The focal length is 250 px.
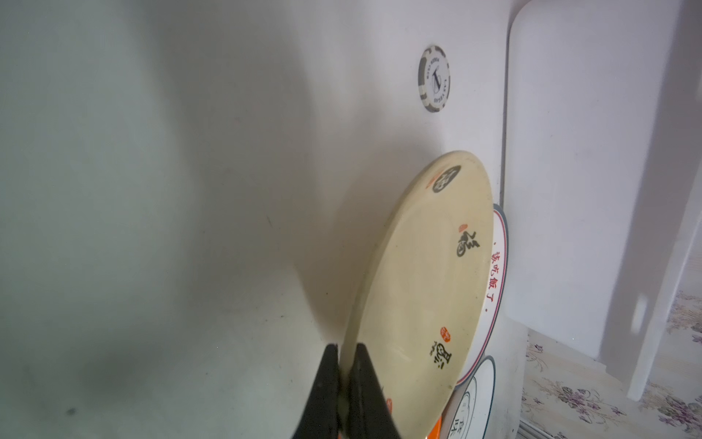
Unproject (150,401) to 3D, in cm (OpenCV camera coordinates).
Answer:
(-6.8, 6.0, 8.5)

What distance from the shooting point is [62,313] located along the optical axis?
67 millimetres

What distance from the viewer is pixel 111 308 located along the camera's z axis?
74 mm

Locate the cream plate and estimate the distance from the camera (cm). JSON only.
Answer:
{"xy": [426, 289], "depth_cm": 15.7}

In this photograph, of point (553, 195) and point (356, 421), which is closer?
point (356, 421)

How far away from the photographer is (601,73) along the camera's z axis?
8.09 inches

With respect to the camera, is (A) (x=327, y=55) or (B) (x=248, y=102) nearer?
(B) (x=248, y=102)

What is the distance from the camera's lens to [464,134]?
0.728 ft

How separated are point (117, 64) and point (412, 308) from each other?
162 mm

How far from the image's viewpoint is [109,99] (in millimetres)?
67

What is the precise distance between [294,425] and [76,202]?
0.444 feet

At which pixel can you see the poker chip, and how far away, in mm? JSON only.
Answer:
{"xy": [434, 78], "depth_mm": 176}

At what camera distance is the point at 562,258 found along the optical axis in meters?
0.273

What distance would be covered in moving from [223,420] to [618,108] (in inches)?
13.37

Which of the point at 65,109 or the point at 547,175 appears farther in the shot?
the point at 547,175

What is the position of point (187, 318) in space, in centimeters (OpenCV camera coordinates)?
(-5.8, 3.4, 8.9)

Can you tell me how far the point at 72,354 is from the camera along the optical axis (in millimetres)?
70

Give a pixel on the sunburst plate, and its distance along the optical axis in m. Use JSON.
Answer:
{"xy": [498, 266], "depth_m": 0.310}

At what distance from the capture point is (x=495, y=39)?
0.239m

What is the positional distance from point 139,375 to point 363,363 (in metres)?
0.075
